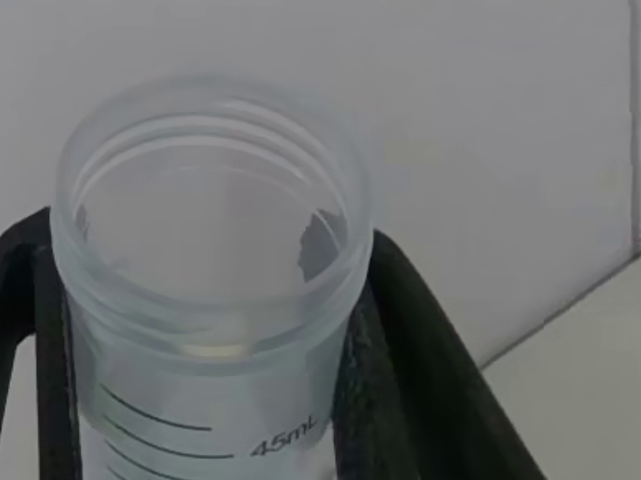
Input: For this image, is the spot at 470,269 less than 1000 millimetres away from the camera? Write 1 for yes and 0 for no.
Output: 1
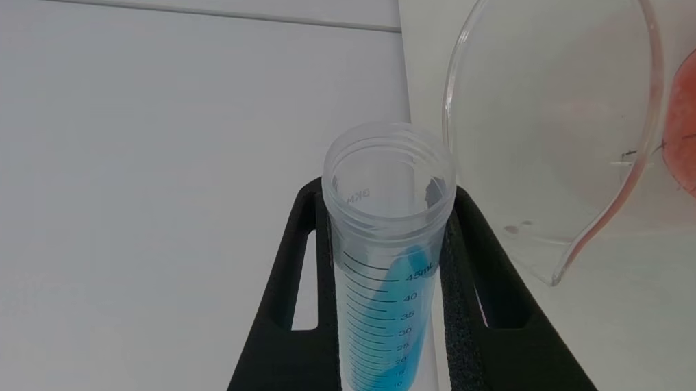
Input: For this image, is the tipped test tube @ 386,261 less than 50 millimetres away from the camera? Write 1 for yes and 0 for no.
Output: 0
